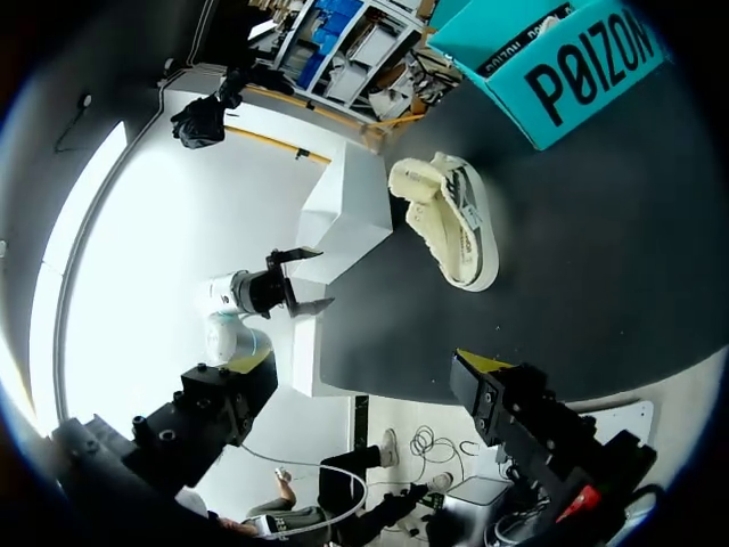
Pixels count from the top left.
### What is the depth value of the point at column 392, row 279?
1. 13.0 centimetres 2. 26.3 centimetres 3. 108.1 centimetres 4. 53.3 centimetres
4

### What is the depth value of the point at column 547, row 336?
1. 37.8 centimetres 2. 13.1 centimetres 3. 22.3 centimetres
3

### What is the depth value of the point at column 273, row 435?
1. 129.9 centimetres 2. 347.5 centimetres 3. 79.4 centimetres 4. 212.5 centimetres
1

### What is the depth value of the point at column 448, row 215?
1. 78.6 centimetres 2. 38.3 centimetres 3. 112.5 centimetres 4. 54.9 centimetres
2

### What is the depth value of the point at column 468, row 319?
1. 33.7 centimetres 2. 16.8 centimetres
1

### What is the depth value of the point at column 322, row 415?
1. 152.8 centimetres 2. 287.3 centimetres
1

